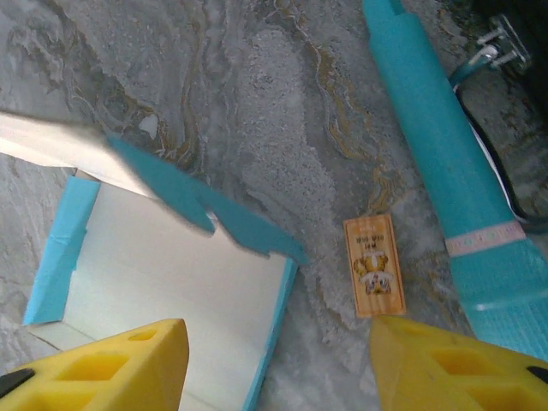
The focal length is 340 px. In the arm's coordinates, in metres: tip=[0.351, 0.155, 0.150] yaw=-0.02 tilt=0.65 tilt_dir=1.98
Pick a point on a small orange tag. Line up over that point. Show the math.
Small orange tag: at (378, 284)
Where the gripper would land: (340, 286)
Gap right in the picture ≈ 0.025 m
Gap up in the picture ≈ 0.003 m
Picture right, in the arm's axes = (cos(yaw), sin(yaw)) = (cos(-0.02), sin(-0.02)) = (1.000, -0.020)
Picture up, in the arm's axes = (-sin(yaw), cos(yaw)) = (0.020, 1.000)
Move = gap right * picture right + gap up * picture up = 0.025 * (1.000, -0.020) + 0.003 * (0.020, 1.000) = (0.025, 0.003) m
Target = tip + move = (0.351, 0.155) + (0.025, 0.003) = (0.376, 0.158) m
Distance to move = sqrt(0.025^2 + 0.003^2) = 0.025 m
Lined up to begin with (within 0.02 m)? 0.025 >= 0.02, so no
